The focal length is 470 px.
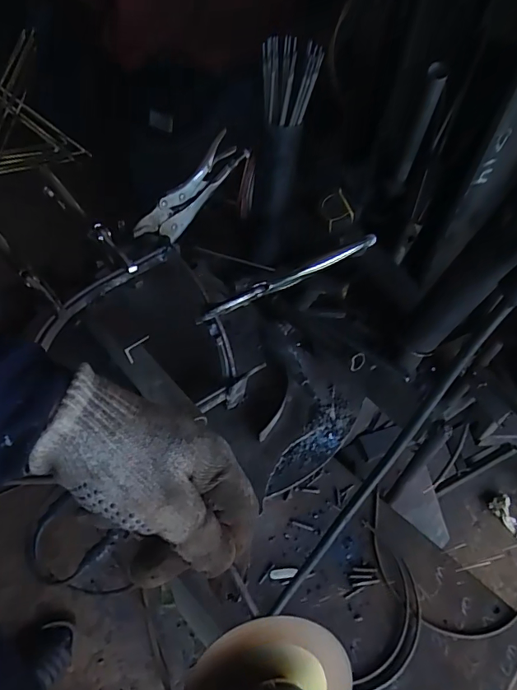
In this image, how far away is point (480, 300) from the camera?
49.3 centimetres

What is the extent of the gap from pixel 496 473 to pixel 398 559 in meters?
0.815

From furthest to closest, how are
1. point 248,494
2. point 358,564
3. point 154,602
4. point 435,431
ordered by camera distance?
point 154,602 → point 358,564 → point 435,431 → point 248,494

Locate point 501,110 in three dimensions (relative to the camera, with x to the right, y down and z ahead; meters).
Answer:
(0.292, -0.281, 0.567)

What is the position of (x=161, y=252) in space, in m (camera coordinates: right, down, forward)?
(-0.099, -0.095, 0.485)

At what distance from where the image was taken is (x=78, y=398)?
244mm

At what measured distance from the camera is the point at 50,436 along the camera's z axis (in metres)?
0.240

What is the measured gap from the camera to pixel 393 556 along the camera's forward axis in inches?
28.88

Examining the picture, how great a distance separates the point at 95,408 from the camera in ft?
0.810

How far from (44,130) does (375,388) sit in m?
2.213

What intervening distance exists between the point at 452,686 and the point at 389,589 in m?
0.132

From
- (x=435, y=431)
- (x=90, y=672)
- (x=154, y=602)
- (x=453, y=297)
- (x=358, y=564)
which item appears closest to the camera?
(x=453, y=297)

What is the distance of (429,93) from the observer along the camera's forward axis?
566 mm

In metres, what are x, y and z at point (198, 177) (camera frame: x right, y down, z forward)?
(-0.068, -0.190, 0.538)

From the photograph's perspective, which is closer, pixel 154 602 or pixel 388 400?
pixel 388 400

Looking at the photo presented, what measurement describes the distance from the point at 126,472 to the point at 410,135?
60.1 cm

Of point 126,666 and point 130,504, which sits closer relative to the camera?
point 130,504

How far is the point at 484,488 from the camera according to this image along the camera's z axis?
1402mm

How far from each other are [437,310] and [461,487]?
105.1cm

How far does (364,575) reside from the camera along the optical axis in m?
0.718

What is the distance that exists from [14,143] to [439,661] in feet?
8.371

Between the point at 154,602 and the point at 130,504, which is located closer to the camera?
the point at 130,504

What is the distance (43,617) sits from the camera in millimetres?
1070
